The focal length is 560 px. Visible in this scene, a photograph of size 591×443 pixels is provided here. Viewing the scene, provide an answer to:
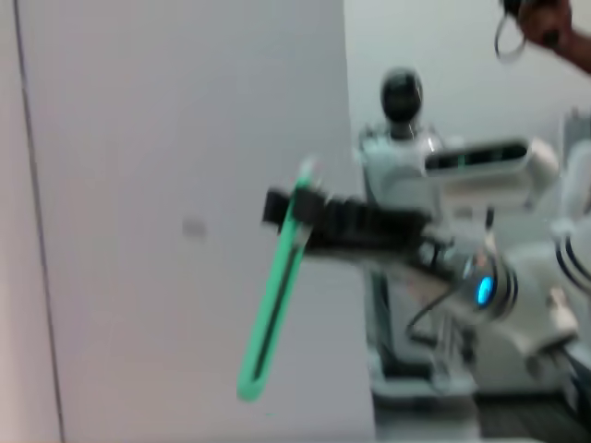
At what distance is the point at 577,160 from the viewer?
2.159m

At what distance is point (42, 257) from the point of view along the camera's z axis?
28.33 inches

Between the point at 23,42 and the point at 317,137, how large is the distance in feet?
1.252

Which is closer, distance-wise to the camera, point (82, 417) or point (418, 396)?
point (82, 417)

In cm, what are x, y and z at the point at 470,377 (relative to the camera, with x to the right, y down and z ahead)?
(71.7, 61.1, 224.7)

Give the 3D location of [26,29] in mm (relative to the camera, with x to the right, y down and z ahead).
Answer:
(-324, -240, 700)

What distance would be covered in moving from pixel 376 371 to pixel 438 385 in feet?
0.891

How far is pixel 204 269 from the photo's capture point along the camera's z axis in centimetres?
70.2

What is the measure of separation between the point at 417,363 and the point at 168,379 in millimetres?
1828

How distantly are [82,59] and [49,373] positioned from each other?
0.396 metres

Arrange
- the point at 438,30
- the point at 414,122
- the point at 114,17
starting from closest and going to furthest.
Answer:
the point at 114,17 < the point at 414,122 < the point at 438,30

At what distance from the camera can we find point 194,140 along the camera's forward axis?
0.693 m

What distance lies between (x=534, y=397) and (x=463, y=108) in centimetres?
132.6

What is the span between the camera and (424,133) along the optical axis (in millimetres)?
2216

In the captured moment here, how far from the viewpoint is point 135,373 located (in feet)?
2.354

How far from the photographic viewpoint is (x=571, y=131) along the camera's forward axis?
8.072 feet

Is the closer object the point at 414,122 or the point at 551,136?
the point at 414,122

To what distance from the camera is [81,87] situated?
70.1cm

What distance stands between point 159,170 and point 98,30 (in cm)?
18.3

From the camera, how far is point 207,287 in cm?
70.3

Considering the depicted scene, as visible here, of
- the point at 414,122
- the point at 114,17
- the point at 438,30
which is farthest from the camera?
the point at 438,30

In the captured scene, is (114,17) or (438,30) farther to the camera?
(438,30)

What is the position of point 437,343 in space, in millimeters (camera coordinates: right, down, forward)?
(618, 502, 2365)
